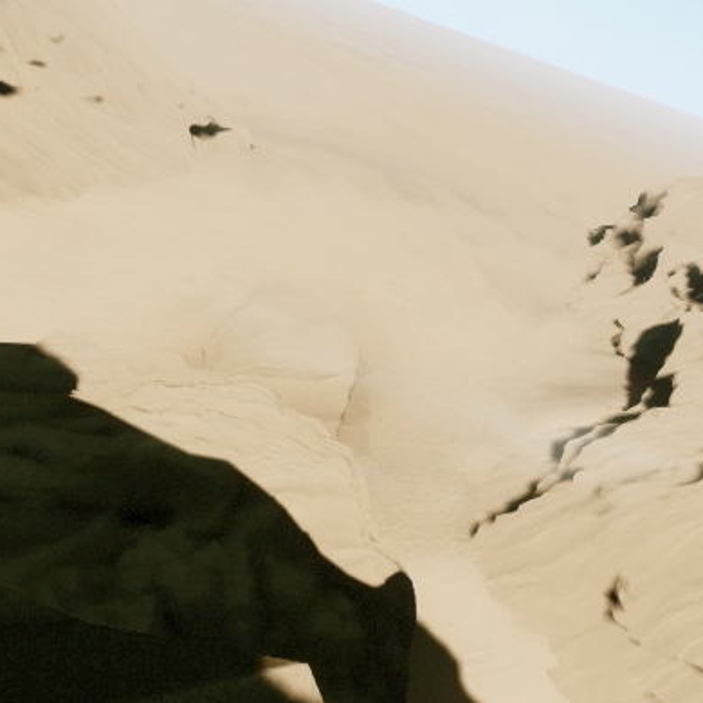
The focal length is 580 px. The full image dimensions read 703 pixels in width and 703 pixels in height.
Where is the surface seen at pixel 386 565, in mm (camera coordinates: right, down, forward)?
(1287, 6962, 19171)

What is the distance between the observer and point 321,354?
111 ft

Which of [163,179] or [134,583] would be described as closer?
[134,583]

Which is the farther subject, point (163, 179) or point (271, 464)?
point (163, 179)

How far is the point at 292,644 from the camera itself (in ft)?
52.3

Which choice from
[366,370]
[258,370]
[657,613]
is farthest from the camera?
[366,370]

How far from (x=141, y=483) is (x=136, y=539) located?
161 centimetres

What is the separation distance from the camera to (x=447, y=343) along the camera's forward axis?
44.6m

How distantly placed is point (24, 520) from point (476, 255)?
48.2 metres

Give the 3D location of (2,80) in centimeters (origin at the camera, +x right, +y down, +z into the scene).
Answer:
(-2124, -1699, 3918)

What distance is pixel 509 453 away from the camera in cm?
3630

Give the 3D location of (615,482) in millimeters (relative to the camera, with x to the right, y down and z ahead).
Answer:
(14250, 7015, 29383)

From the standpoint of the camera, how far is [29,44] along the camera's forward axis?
40.5 meters

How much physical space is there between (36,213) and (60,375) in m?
21.2

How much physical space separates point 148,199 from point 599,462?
35076 mm

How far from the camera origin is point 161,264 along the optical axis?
3941 cm

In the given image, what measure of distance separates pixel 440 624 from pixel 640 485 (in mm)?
12076

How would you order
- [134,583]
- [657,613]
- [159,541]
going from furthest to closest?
[657,613]
[159,541]
[134,583]

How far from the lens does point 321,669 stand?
16.1m

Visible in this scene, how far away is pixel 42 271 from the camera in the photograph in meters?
37.0

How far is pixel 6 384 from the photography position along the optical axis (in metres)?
21.3

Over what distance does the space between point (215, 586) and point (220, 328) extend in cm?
2138

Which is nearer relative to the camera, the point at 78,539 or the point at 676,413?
the point at 78,539
